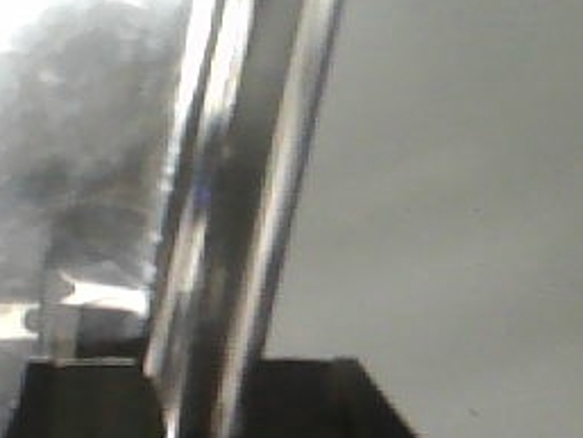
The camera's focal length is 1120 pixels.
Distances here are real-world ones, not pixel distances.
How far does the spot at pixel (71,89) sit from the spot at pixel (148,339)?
3.4cm

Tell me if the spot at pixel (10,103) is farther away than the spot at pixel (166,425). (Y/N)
Y

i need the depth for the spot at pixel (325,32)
13.0cm

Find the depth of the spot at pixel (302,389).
10.5cm

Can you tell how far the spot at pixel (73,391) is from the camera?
10.3cm

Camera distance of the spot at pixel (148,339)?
14.3cm

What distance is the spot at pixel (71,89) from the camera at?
14.6cm

